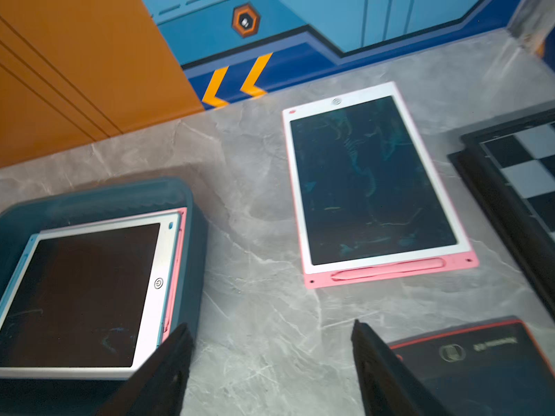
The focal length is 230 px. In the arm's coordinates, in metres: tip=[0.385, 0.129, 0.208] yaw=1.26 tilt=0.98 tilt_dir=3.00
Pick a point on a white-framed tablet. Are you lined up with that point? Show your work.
White-framed tablet: pixel (77, 322)
Going straight down, the gripper lands at: (315, 337)
Error right in the image ~ -0.308 m
Error up in the image ~ 0.013 m
Image right, in the arm's axes = (cos(yaw), sin(yaw)) = (cos(1.26), sin(1.26)) = (0.306, 0.952)
Image up, in the arm's axes = (-sin(yaw), cos(yaw)) = (-0.952, 0.306)
Move = error right * image right + error up * image up = -0.308 * (0.306, 0.952) + 0.013 * (-0.952, 0.306) = (-0.107, -0.289) m
Goal = tip + move = (0.385, 0.129) + (-0.107, -0.289) = (0.278, -0.160) m
Distance to move = sqrt((-0.107)**2 + (-0.289)**2) = 0.308 m
Lined up (within 0.02 m)? 0.308 >= 0.02, so no
